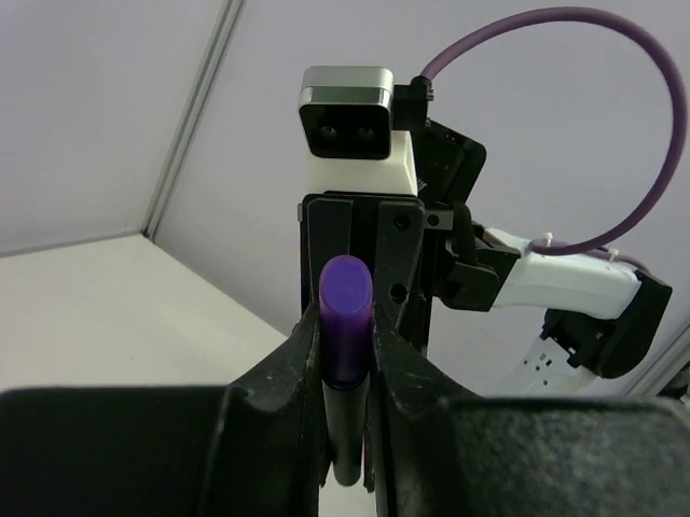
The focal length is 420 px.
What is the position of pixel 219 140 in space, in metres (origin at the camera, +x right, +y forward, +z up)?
(-0.279, 0.893, 0.255)

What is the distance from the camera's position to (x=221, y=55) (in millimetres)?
850

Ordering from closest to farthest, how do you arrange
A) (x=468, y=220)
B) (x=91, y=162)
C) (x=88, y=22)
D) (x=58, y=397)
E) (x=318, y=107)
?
(x=58, y=397) < (x=318, y=107) < (x=468, y=220) < (x=88, y=22) < (x=91, y=162)

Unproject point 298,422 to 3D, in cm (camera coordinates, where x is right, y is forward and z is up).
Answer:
(-0.8, 6.2, -2.4)

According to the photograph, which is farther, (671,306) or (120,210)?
(120,210)

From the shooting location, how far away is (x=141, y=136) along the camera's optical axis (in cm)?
81.2

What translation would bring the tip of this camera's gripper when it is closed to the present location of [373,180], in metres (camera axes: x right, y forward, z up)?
(0.013, 0.060, 0.058)

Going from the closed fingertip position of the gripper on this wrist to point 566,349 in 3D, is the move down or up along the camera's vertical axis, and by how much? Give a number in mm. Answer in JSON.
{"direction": "down", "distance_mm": 81}

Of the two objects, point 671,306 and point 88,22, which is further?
point 671,306

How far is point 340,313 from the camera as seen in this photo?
119 millimetres

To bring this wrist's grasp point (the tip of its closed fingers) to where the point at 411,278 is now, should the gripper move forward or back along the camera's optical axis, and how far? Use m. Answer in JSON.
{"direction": "forward", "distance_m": 0.041}

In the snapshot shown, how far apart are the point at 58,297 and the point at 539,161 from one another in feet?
2.65

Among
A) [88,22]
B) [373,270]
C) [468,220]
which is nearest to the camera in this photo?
[373,270]

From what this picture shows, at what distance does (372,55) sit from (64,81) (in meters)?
0.50

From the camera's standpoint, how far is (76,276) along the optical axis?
70.3 centimetres

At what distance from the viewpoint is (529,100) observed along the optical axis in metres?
0.70

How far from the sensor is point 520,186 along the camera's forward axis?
736mm

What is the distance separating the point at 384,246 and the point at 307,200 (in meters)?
0.04

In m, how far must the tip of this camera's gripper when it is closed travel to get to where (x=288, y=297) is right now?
0.78

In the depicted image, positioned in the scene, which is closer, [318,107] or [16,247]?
[318,107]

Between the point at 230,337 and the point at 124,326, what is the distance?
0.583ft

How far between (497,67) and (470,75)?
0.04 meters

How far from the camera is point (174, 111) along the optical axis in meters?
0.85

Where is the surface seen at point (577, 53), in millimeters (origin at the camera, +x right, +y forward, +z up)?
(363, 672, 333)

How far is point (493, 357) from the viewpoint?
81.8 centimetres

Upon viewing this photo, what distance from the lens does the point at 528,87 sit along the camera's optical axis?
702 mm

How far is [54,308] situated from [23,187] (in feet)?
0.67
